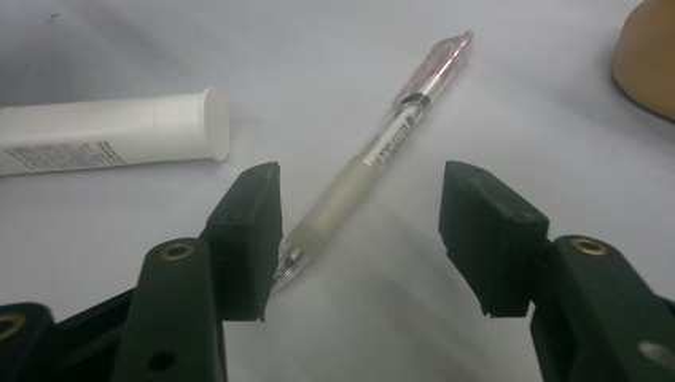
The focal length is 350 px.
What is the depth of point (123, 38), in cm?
17.8
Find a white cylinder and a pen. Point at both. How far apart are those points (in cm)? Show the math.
White cylinder: pixel (78, 136), depth ≈ 11.8 cm
Pen: pixel (311, 234), depth ≈ 11.1 cm
Gap in the image plane ≈ 8.7 cm
Depth gap = 11.8 - 11.1 = 0.7 cm
Straight-line distance = √(gap in the image plane² + depth gap²) = √(8.7² + 0.7²) = 8.7 cm
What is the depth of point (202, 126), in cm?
11.8
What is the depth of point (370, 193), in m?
0.128
